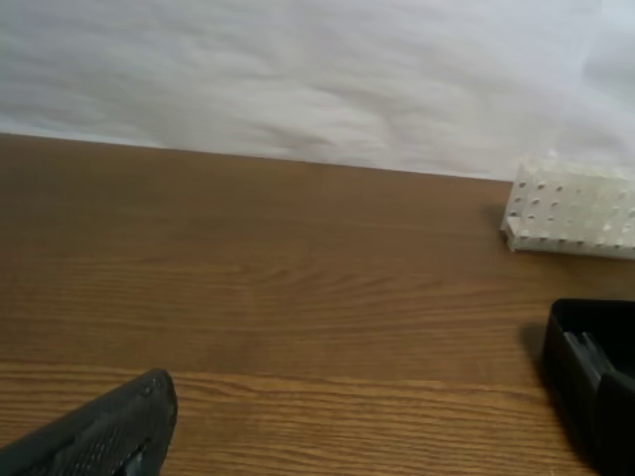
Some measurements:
Prompt: I need the approach-axis distance from the fingertips to the rack seen at (581, 210).
Response: 0.364 m

Prompt: L/R offset to the rack seen at (581, 210) from the tips?
Response: 0.206 m to the right

